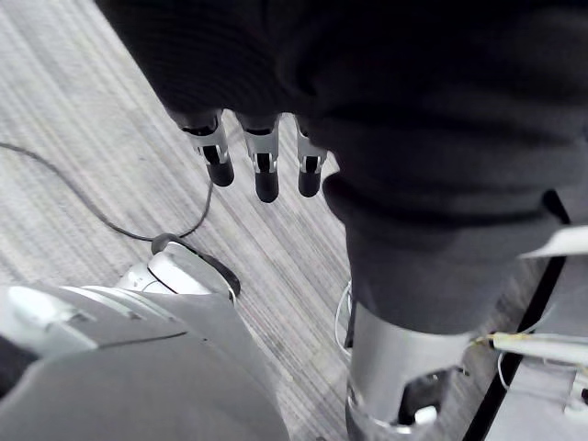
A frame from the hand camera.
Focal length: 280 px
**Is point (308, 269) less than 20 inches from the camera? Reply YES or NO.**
NO

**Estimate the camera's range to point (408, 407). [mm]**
105 millimeters.

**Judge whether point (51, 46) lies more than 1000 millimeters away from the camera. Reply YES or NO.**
NO

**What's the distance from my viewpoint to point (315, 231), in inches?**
27.0 inches, roughly.

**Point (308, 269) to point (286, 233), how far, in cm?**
My estimate is 10.2 centimeters.

